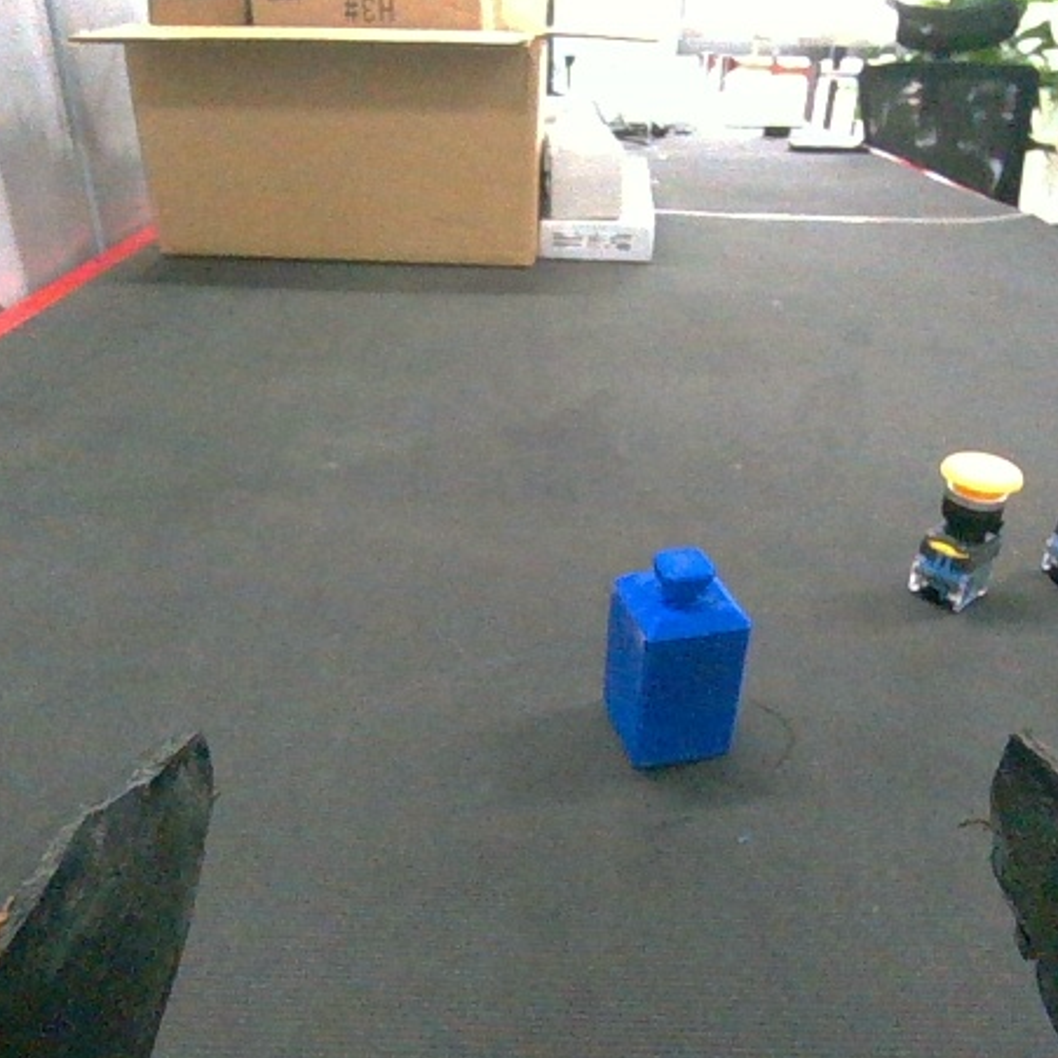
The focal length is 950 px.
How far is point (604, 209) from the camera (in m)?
1.149
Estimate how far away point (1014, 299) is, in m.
1.061
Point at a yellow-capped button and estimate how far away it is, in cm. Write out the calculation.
Pixel: (979, 475)
Edge pixels: (940, 467), (1022, 487)
Size in the image = sqrt((1022 - 940)^2 + (487 - 467)^2) = 84 px
Actual size: about 4.0 cm
Depth = focal length * actual size / size in the image = 950 * 4.0 / 84 = 45.2 cm
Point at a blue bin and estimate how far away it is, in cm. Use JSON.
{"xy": [676, 627], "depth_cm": 37.3}
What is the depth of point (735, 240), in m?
1.285
